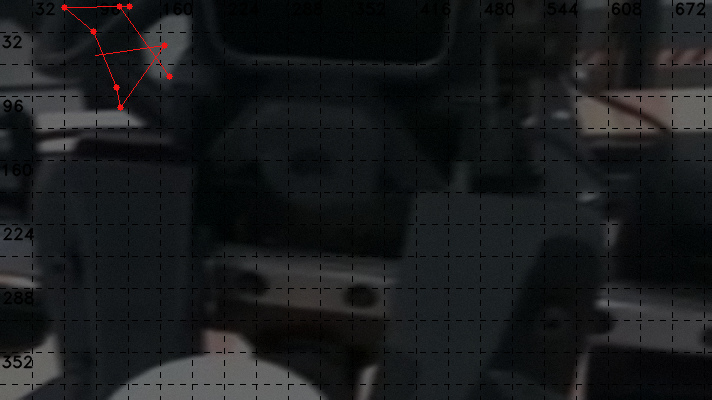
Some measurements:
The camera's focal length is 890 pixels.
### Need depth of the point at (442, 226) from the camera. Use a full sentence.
From the viewpoint of this photo, the point at (442, 226) is 5.5 inches away.

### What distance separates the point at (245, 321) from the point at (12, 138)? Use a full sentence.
distance from the point at (245, 321) to the point at (12, 138) is roughly 2.3 inches

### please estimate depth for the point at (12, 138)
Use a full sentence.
The distance from the camera to the point at (12, 138) is 6.3 inches.

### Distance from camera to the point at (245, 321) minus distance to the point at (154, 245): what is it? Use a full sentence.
Along the optical axis, the point at (245, 321) is offset behind the point at (154, 245) by 1.4 inches.

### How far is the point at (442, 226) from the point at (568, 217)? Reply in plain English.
Straight-line distance, the point at (442, 226) to the point at (568, 217): 0.7 inches.

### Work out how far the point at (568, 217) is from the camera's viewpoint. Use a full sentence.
The point at (568, 217) has a depth from the camera of 5.5 inches.

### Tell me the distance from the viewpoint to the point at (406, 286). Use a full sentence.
As far as I can tell, the point at (406, 286) is 5.4 inches from the camera.

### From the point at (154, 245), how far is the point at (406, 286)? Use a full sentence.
From the point at (154, 245) to the point at (406, 286) it is 1.6 inches.

